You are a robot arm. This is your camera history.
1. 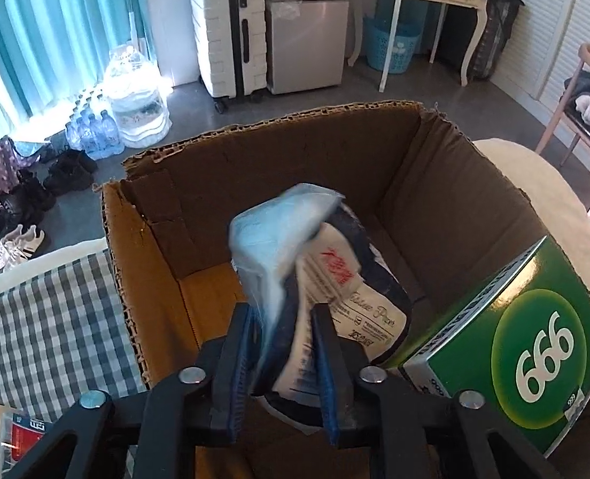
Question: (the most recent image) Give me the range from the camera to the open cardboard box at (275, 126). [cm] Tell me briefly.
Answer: I'd say 18.1 centimeters.

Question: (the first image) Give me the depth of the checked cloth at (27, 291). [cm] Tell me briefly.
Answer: Approximately 24.7 centimeters.

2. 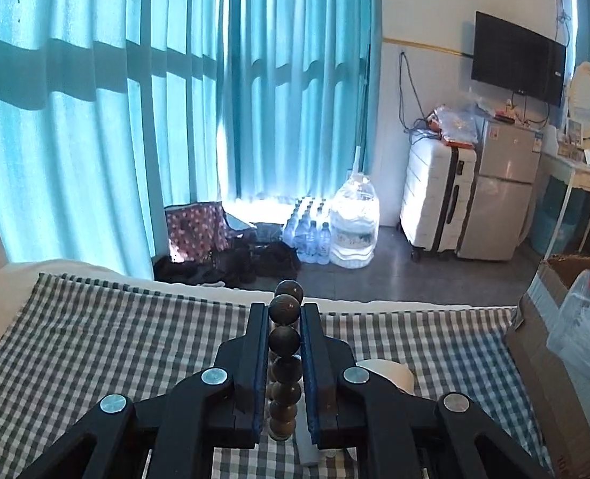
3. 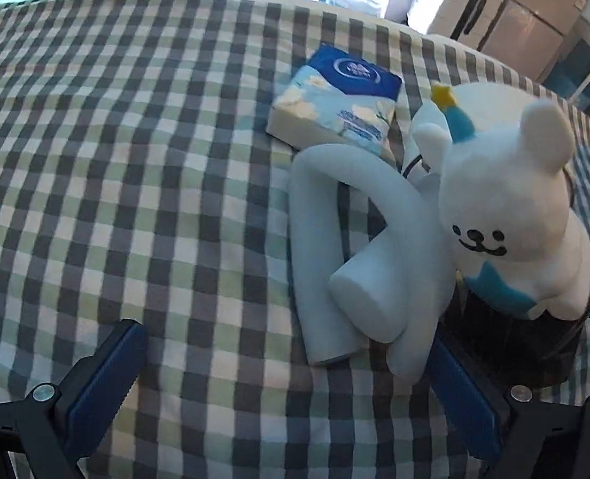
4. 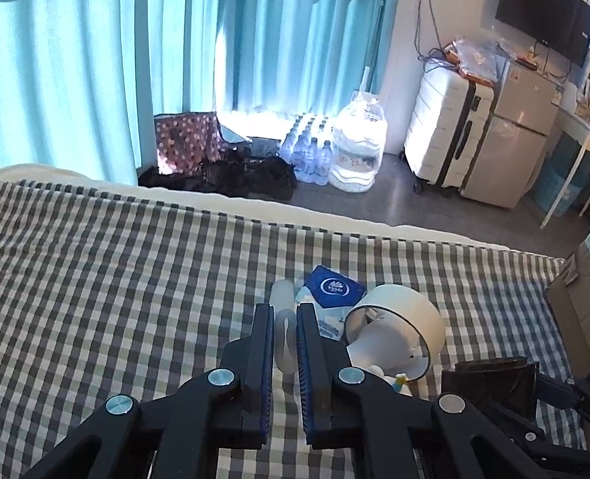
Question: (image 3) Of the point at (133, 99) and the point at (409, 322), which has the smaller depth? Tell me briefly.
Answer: That's the point at (409, 322).

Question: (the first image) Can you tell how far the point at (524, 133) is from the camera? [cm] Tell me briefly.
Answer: 154.7 centimeters.

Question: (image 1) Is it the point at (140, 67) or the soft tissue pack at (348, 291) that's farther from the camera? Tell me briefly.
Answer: My answer is the point at (140, 67).

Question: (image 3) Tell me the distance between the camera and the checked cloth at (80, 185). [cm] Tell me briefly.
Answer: About 12.1 centimeters.

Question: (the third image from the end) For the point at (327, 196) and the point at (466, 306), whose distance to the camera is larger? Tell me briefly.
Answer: The more distant is the point at (327, 196).

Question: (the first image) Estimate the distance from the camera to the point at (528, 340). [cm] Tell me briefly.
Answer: About 10.4 centimeters.

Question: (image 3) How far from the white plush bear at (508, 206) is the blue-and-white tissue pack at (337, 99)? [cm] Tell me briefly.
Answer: My estimate is 9.5 centimeters.

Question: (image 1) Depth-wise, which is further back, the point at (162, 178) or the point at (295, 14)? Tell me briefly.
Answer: The more distant is the point at (295, 14).

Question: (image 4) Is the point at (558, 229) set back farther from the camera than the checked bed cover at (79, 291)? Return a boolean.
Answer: True

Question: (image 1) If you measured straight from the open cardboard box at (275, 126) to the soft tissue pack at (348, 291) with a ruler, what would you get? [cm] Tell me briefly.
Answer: Straight line: 10.7 centimeters.

